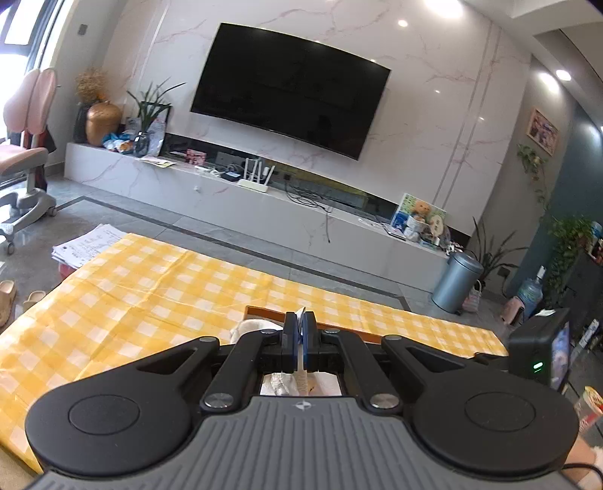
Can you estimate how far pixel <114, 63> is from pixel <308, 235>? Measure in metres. 2.11 m
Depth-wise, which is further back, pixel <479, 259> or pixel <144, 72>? pixel <479, 259>
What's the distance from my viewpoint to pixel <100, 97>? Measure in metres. 1.52 m
